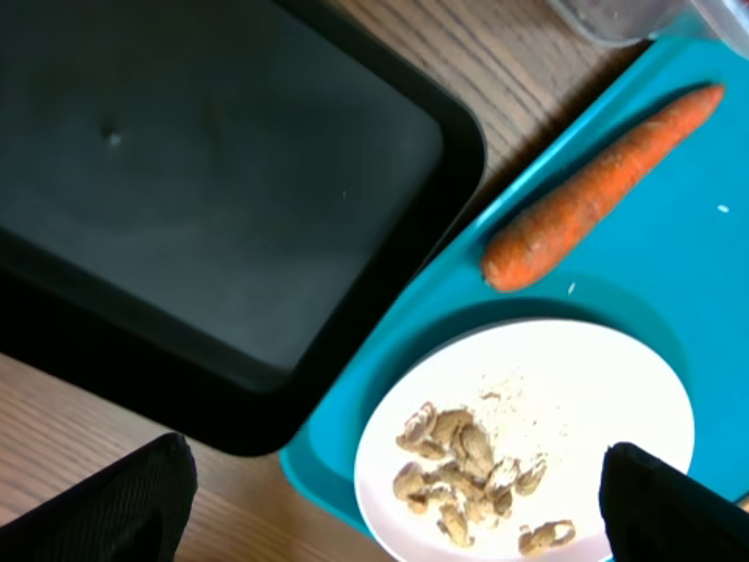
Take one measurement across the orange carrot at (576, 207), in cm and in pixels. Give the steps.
Physical size ~ 12.8 cm
Endpoints: (489, 281), (720, 85)
Apparent size = sqrt((720 - 489)**2 + (281 - 85)**2) = 303 px
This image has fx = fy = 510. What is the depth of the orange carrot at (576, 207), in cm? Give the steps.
Depth = focal length * physical size / apparent size = 510 * 12.8 / 303 = 21.5 cm
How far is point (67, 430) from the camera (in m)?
0.27
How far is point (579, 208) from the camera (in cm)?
21.5
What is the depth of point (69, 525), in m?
0.06
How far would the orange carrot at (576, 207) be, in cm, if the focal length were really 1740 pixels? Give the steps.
Depth = focal length * physical size / apparent size = 1740 * 12.8 / 303 = 73.5 cm
